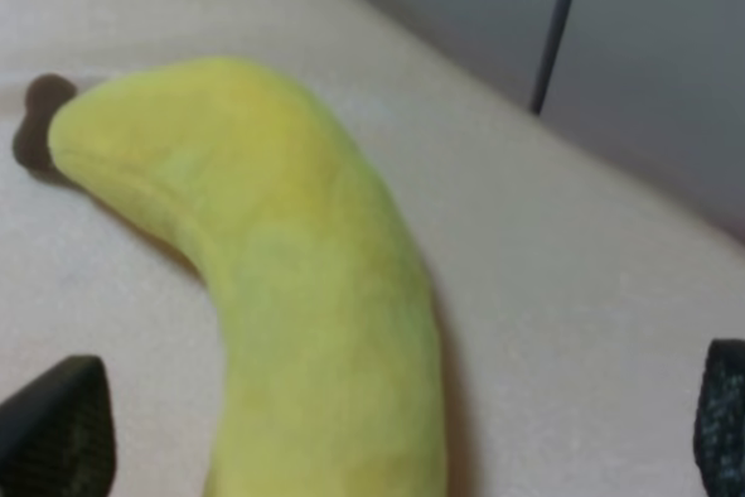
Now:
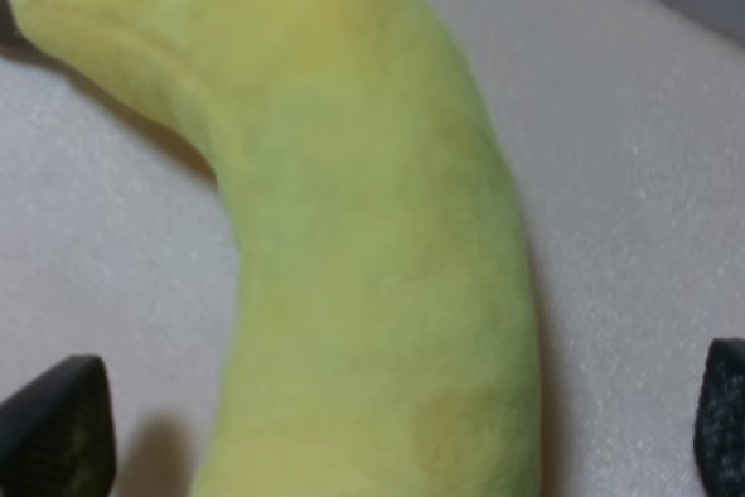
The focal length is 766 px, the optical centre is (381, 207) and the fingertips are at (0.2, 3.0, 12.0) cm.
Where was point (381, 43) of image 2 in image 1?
[332, 202]
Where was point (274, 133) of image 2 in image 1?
[253, 266]
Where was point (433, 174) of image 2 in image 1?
[363, 297]
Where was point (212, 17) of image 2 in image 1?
[208, 177]
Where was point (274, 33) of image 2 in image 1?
[254, 193]
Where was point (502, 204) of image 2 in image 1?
[415, 313]
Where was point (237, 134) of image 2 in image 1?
[226, 265]
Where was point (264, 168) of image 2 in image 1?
[243, 289]
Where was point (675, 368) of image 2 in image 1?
[567, 433]
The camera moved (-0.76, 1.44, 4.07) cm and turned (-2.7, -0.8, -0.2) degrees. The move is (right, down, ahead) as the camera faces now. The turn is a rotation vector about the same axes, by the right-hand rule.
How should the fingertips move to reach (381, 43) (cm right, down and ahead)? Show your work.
In image 1: (332, 202)
Lens distortion: small
Corrected for the turn = (332, 202) rotated by (2.7, 0.8, 0.2) degrees = (343, 166)
Parallax in y = 166 − 43 = 123 px
Pixels from centre = 166 − 207 = -41 px
Depth = (focal length × move down − pixels from centre × move ahead) / parallax = (766 × 1.44 − (-41) × 4.07) / 123 = (1103.04 − (-166.87)) / 123 = 1269.91 / 123 = 10.3 cm
Right of the camera = (x − centre x) × depth / focal length = (381 − 381) × 10.3 / 766 = 0.0 cm
Down from the camera = (y − centre y) × depth / focal length = (43 − 207) × 10.3 / 766 = -2.2 cm
From the fingertips = (right, down, depth) − fingertips = (0.0, -2.2, 10.3) − (0.2, 3.0, 12.0) = (-0.2, -5.2, -1.7) cm
Between the fingers? no
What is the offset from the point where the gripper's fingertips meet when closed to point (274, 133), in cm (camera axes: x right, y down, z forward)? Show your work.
In image 1: (253, 266)
Lens distortion: small
Corrected for the turn = (253, 266) rotated by (2.7, 0.8, 0.2) degrees = (264, 229)
Parallax in y = 229 − 133 = 96 px
Pixels from centre = 229 − 207 = 22 px
Depth = (focal length × move down − pixels from centre × move ahead) / parallax = (766 × 1.44 − 22 × 4.07) / 96 = (1103.04 − 89.54) / 96 = 1013.5 / 96 = 10.6 cm
Right of the camera = (x − centre x) × depth / focal length = (274 − 381) × 10.6 / 766 = -1.5 cm
Down from the camera = (y − centre y) × depth / focal length = (133 − 207) × 10.6 / 766 = -1.0 cm
From the fingertips = (right, down, depth) − fingertips = (-1.5, -1.0, 10.6) − (0.2, 3.0, 12.0) = (-1.7, -4.0, -1.4) cm
Between the fingers? no
